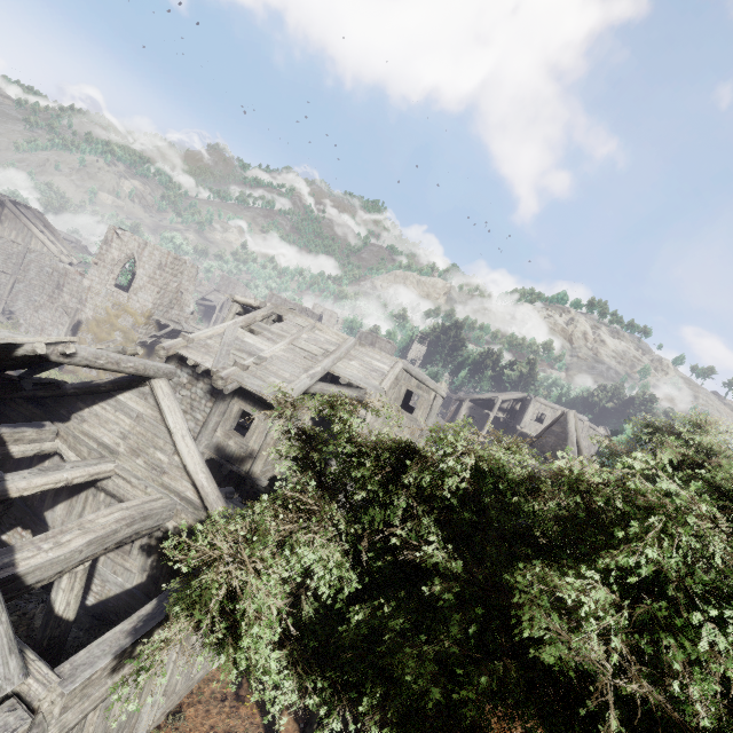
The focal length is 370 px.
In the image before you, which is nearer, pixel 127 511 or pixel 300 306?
pixel 127 511

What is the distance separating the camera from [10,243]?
32906 mm

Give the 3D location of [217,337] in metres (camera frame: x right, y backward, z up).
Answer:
(-5.94, -14.55, 1.16)

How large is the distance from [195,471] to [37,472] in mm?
3256

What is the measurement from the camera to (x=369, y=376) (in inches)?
597

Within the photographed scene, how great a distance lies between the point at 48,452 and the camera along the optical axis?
10.1 m

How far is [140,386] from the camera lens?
32.7 ft

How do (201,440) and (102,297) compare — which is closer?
(201,440)

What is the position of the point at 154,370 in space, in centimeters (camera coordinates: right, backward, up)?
(-554, -956, -10)

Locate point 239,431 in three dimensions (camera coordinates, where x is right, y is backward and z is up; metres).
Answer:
(-5.70, -16.52, -2.92)

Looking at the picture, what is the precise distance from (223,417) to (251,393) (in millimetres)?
1397

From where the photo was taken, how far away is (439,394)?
16391 millimetres

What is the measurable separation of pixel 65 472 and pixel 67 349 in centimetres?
320

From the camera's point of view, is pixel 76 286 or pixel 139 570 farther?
pixel 76 286

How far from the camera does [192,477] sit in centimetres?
910

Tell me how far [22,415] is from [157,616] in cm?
837

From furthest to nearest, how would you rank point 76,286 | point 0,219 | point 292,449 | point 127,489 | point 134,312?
point 0,219 > point 76,286 > point 134,312 > point 127,489 > point 292,449

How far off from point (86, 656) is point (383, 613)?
4225 millimetres

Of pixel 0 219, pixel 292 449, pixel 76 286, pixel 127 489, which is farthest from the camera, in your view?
pixel 0 219

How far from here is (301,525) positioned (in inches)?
202

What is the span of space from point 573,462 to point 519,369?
73.9 meters

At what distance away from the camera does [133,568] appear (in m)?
9.70

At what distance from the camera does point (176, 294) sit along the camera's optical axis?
96.5ft
